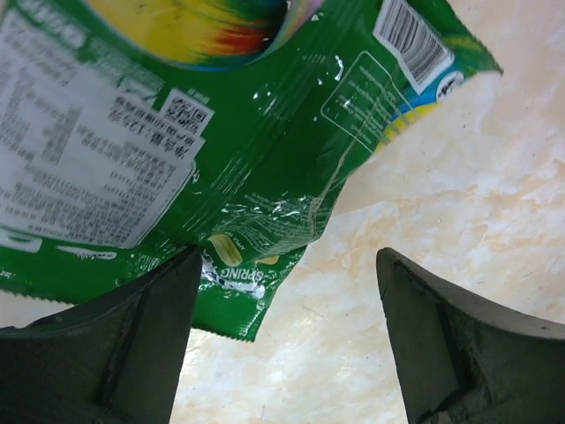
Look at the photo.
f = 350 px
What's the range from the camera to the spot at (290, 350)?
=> I'd say 0.223 m.
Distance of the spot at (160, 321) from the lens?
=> Maybe 0.103 m.
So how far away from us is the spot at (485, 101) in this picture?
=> Close to 0.165 m.
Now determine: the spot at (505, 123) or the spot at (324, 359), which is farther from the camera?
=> Farther: the spot at (324, 359)
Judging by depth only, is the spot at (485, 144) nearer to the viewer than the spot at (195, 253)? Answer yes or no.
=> no
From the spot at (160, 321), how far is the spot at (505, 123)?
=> Straight line: 0.185 m.
